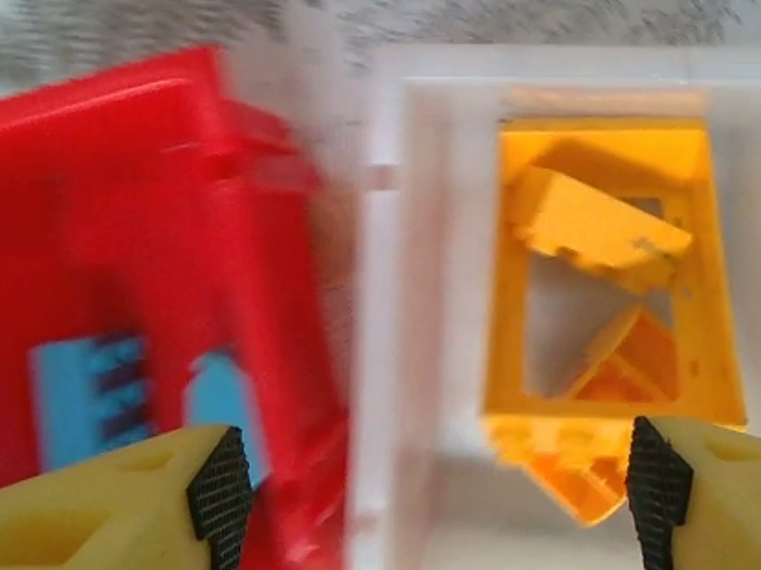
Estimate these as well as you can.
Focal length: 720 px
The left/right displacement of the red bin @ <21, 220> relative to the tool tip is 15.1 cm to the left.
